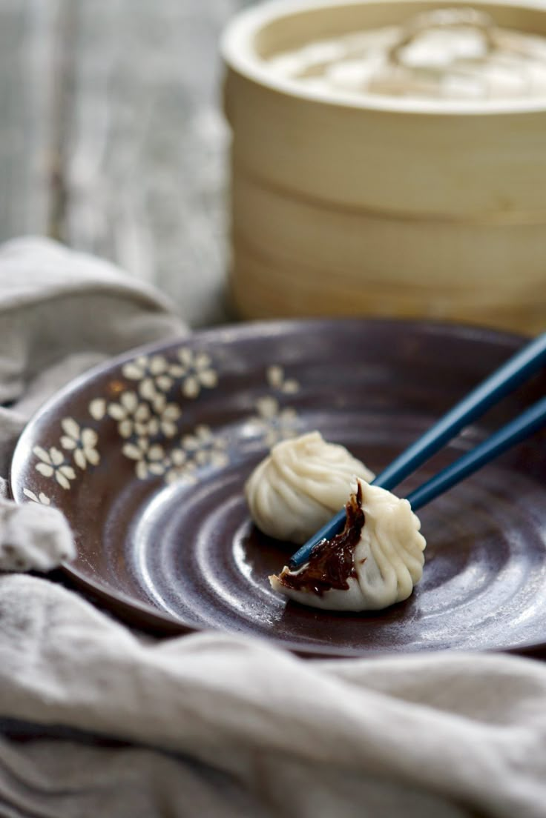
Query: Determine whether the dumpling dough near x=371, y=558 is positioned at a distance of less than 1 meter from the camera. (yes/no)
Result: Yes.
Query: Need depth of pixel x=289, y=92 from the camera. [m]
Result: Roughly 0.689 meters.
